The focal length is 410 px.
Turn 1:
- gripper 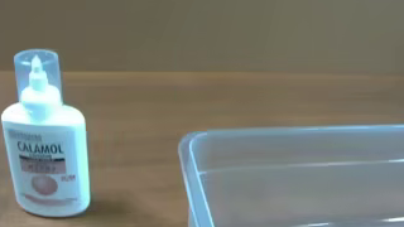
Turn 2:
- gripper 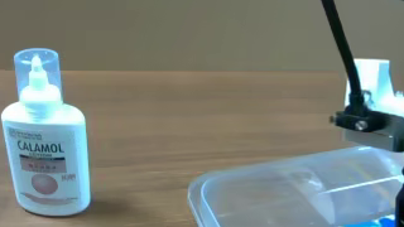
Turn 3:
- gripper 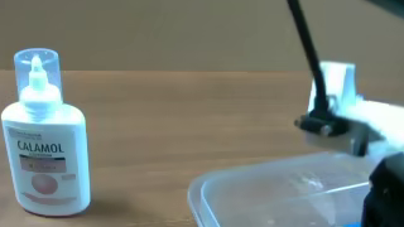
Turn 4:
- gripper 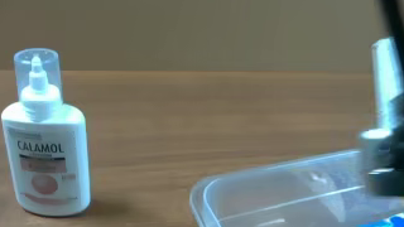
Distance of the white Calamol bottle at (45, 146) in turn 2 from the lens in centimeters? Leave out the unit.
30.4

